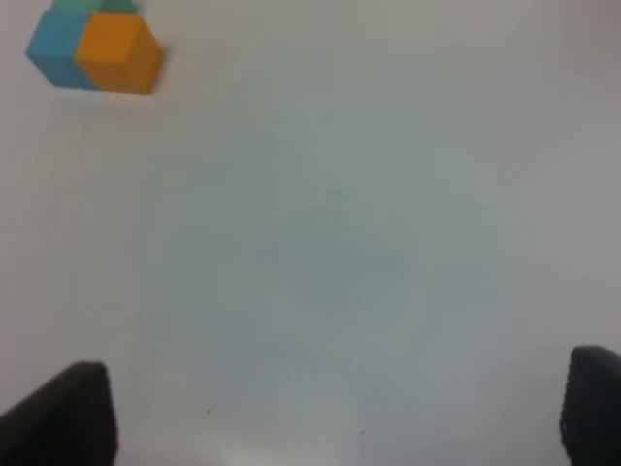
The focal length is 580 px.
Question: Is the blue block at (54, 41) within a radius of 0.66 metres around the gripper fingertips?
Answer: yep

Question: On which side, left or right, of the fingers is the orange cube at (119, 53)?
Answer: left

